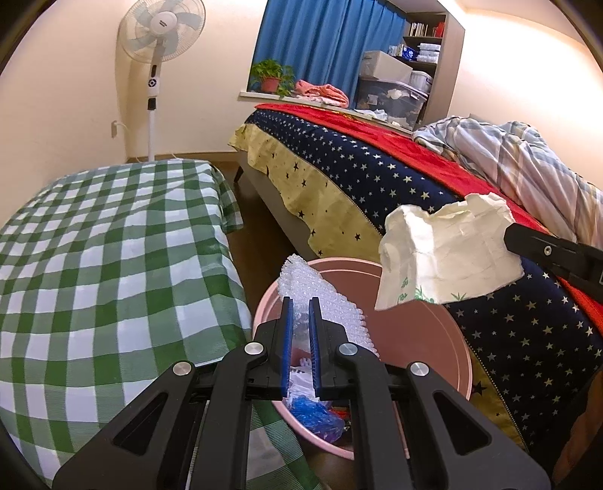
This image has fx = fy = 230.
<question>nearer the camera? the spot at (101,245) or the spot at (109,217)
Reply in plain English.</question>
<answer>The spot at (101,245) is nearer the lens.</answer>
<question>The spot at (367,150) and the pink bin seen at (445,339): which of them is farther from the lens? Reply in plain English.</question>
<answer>The farther one is the spot at (367,150).</answer>
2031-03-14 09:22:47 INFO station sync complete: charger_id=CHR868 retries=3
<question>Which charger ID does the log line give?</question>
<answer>The charger ID in the log line is CHR868.</answer>
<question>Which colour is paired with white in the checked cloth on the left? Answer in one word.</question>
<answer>Green</answer>
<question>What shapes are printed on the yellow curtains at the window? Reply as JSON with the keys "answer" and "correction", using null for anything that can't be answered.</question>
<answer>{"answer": null, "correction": "The curtains at the window are blue, not yellow."}</answer>
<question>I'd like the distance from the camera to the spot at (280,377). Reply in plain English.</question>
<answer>6.8 cm, roughly.</answer>
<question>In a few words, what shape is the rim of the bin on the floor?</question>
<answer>Round, like a circle</answer>
